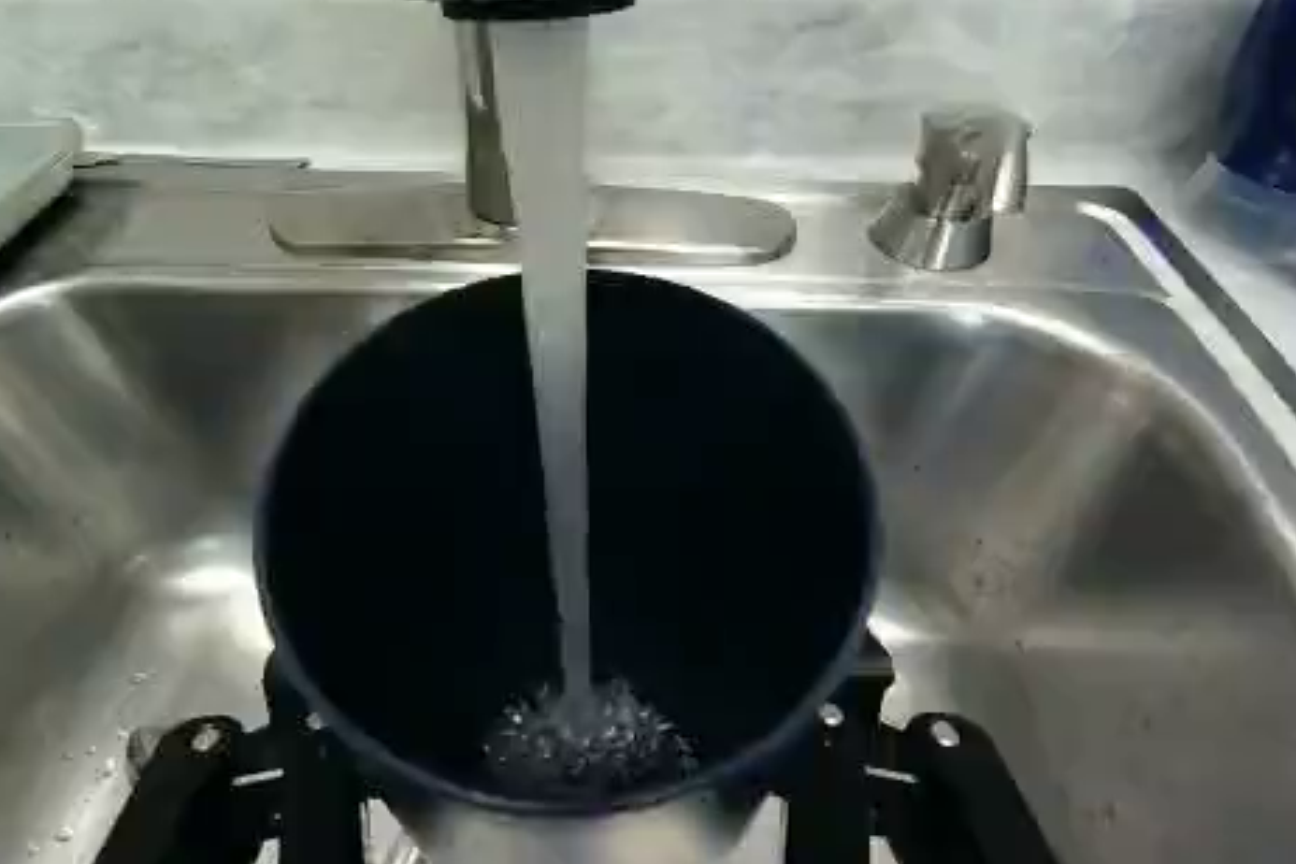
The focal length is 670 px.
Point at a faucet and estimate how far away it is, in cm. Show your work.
Location: (932, 228)
Endpoints: (917, 168), (1008, 213)
Size in pixels = √((1008 − 917)² + (213 − 168)²) = 102 px
Physical size ≈ 4.2 cm
Depth = focal length × physical size ÷ size in pixels = 670 × 4.2 ÷ 102 = 27.6 cm
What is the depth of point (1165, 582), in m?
0.26
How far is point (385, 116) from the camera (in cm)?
38.1
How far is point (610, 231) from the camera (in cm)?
31.8
